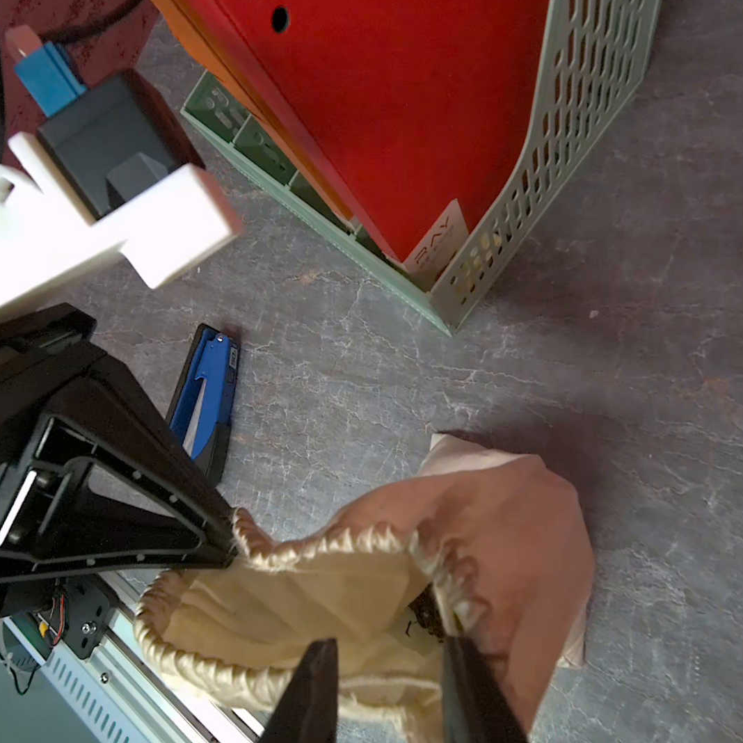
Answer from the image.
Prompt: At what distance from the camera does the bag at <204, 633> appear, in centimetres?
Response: The bag at <204, 633> sits 15.8 cm from the camera.

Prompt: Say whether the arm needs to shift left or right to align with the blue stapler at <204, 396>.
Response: Compared with the jaws, the blue stapler at <204, 396> is off to the left.

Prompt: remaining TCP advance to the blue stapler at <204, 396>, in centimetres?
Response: The fingertips would draw even with the blue stapler at <204, 396> after a forward move of 35.8 cm.

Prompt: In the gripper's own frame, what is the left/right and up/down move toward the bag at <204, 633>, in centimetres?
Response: The alignment correction needed for the bag at <204, 633> in the gripper's own frame is 6.1 cm left and 4.8 cm down.

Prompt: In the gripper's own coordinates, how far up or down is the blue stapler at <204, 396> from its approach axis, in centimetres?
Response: The up/down move of the end effector in its own frame that lines it up with the blue stapler at <204, 396> is 11.8 cm down.

